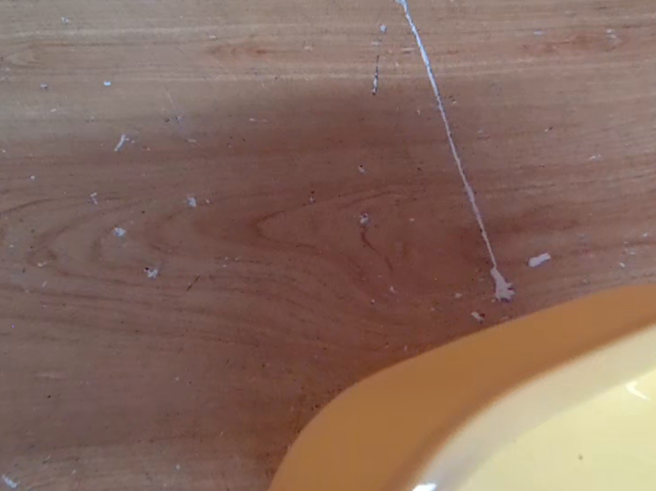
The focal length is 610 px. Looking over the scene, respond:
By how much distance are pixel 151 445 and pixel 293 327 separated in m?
0.06

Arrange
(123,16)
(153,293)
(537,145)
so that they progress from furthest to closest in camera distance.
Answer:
(537,145) > (123,16) > (153,293)

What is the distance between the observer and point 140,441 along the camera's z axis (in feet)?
0.64

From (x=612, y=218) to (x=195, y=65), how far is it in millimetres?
176

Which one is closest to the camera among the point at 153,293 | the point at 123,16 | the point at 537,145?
the point at 153,293

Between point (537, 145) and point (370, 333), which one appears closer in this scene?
point (370, 333)

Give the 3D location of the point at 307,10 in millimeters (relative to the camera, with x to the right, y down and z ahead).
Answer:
(-9, -89, 247)

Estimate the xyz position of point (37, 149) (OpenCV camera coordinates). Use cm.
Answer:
(-10.2, -3.1, 21.0)

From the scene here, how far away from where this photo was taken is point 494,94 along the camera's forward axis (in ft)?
0.84

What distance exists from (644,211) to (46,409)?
23.8cm

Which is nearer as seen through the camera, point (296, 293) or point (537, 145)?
point (296, 293)

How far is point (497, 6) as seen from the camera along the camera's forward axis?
268 millimetres

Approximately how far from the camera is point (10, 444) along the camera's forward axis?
186mm

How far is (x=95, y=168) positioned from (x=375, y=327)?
113mm

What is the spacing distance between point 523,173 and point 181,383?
0.503 ft

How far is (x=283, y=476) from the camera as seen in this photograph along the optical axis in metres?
0.13

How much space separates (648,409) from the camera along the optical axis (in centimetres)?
17.1

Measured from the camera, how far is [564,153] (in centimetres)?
25.6

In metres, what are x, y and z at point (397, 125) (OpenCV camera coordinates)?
(0.027, -0.044, 0.243)

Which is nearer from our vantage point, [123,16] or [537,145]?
[123,16]

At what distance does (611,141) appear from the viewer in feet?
0.86

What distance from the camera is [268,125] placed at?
231 mm
